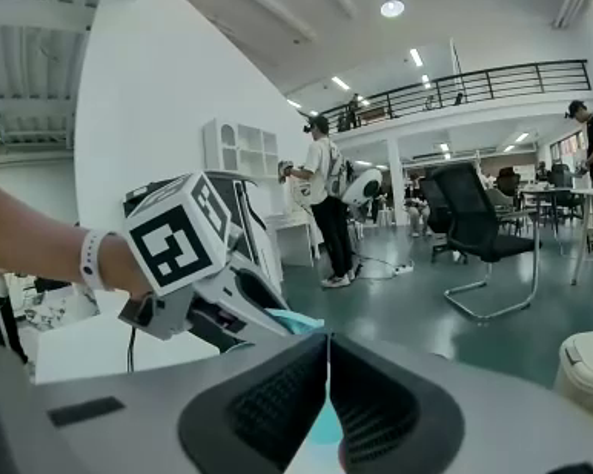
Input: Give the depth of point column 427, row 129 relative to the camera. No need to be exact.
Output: 14 ft
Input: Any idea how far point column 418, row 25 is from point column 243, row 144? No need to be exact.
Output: 19 ft
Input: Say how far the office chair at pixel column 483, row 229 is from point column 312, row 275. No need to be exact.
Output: 6 ft
